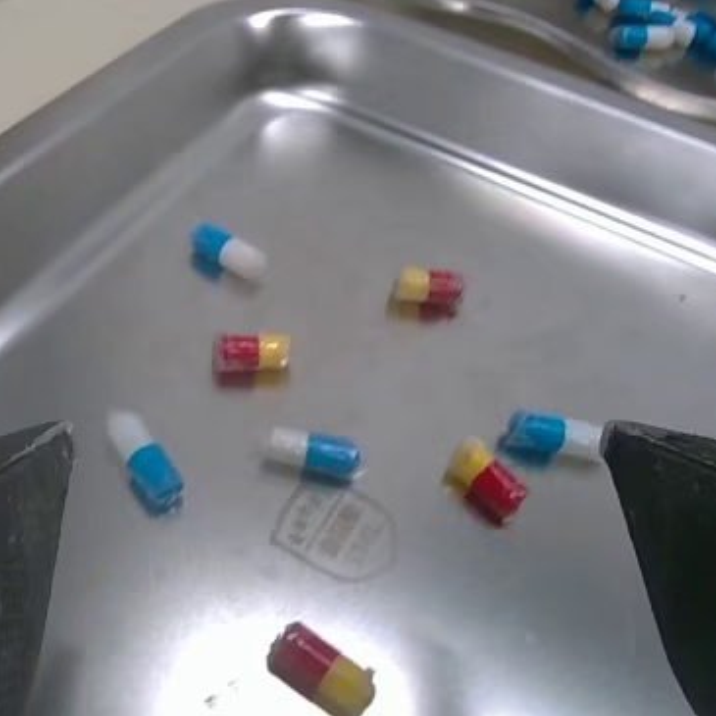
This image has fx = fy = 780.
**Question:** Which of these is closer to the viewer: the blue-white capsule located at column 142, row 458 or the red-yellow capsule located at column 320, row 665?
**Answer:** red-yellow capsule

**Question:** In the actual world, the red-yellow capsule located at column 320, row 665 is how far from the blue-white capsule located at column 142, row 458, in inches? No need to be exact. Just the number.
**Answer:** 2

